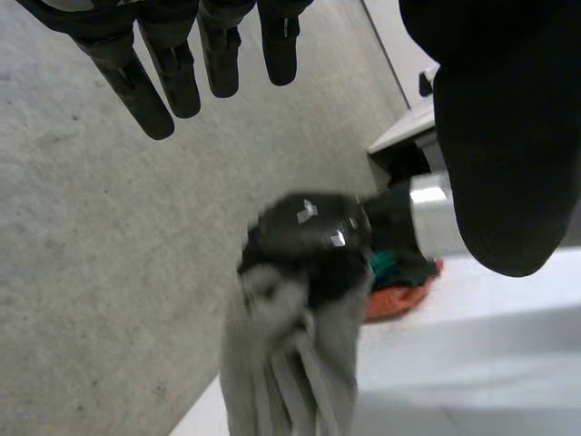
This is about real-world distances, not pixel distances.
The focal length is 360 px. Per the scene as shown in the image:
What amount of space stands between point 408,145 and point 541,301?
1302 mm

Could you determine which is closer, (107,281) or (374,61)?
(107,281)

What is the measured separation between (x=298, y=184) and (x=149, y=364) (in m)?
0.694

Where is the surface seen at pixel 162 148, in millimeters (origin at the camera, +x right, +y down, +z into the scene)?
(-289, -163, 800)

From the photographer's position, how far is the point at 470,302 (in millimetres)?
543

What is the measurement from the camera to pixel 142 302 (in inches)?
26.46

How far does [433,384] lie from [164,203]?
0.606 meters

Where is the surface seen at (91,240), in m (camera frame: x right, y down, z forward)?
(-0.357, 0.034, 0.632)

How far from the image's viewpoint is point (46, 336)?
545mm

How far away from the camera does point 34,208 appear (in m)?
0.577

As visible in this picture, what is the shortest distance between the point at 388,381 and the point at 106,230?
545mm

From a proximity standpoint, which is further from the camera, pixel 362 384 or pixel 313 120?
pixel 313 120

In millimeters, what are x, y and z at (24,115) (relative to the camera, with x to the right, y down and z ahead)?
(-453, -178, 599)

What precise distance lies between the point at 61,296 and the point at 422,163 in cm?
158.0

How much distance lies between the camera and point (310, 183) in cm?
121.2

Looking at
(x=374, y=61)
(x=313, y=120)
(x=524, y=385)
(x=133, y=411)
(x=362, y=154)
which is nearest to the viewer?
(x=524, y=385)

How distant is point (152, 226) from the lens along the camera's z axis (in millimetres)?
729

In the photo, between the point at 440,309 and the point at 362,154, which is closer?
the point at 440,309

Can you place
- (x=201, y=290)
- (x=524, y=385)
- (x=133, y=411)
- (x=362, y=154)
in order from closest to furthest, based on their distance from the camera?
(x=524, y=385) < (x=133, y=411) < (x=201, y=290) < (x=362, y=154)

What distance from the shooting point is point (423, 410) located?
1.366 feet

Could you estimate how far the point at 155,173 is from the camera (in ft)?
2.525

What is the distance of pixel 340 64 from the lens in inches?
65.05

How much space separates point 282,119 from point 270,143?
136 mm
